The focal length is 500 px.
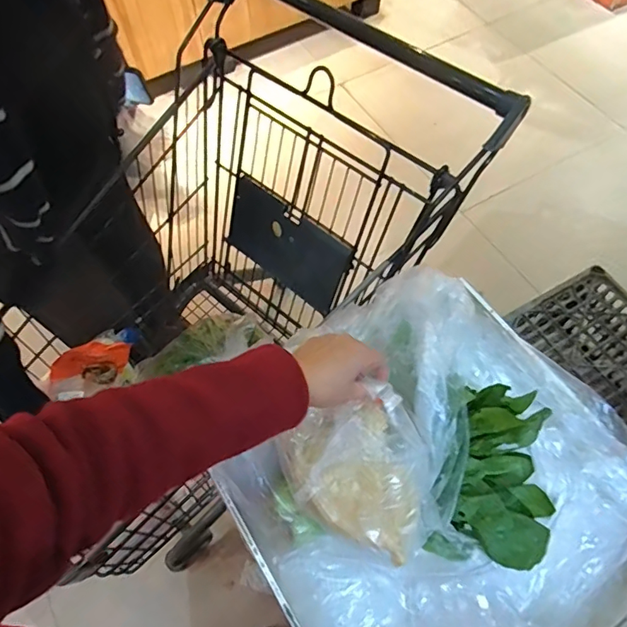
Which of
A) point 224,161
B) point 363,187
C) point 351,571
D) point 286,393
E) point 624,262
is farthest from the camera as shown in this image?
point 624,262

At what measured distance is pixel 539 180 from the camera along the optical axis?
187.8 cm

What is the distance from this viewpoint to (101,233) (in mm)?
858

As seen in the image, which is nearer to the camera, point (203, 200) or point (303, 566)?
point (303, 566)

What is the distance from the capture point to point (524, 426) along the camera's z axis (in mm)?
534

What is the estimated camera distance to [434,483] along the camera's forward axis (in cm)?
51.8

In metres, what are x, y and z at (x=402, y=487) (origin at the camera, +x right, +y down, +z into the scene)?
(0.086, 0.169, 0.480)

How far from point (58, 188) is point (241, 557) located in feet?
3.284

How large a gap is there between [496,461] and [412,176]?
0.396 meters

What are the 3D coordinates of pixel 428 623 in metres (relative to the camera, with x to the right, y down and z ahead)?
(0.122, 0.329, 0.526)

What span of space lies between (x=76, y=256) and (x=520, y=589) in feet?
2.629

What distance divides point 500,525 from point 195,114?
0.795 meters

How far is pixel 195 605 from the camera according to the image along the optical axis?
4.005 feet

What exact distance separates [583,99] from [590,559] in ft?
7.180

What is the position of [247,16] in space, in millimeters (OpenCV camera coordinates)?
(-275, -1239, 2068)

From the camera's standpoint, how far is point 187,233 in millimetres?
1057

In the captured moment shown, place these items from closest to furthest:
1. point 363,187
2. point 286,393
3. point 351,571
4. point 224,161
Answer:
point 286,393
point 351,571
point 363,187
point 224,161

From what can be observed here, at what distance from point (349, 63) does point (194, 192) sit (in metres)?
1.603

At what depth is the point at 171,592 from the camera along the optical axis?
1188 millimetres

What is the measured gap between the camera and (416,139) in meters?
2.203

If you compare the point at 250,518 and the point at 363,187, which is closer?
the point at 250,518

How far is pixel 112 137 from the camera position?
901mm

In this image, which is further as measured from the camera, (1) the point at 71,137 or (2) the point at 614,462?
(1) the point at 71,137
